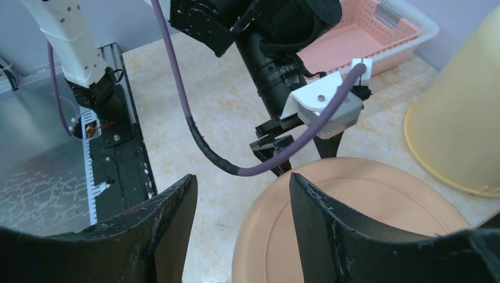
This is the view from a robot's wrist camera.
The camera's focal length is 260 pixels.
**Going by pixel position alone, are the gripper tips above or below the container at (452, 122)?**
below

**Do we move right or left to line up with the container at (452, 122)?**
right

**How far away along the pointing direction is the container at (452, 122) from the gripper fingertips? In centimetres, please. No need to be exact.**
20 cm

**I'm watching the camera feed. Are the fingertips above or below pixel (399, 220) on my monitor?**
above

